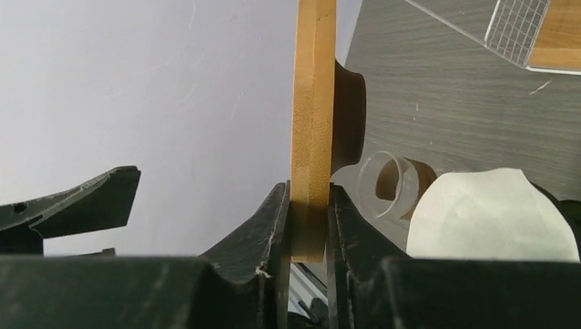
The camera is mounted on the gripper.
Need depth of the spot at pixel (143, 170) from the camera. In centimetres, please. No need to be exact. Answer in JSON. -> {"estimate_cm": 74}
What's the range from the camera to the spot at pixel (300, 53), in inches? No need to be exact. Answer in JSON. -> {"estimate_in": 4}
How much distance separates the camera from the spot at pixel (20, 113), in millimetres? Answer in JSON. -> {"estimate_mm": 647}
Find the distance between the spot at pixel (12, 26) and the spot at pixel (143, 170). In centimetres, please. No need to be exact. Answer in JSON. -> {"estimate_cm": 30}
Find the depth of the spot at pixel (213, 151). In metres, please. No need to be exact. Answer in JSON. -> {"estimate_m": 0.79}
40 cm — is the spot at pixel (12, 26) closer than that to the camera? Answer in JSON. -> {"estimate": false}
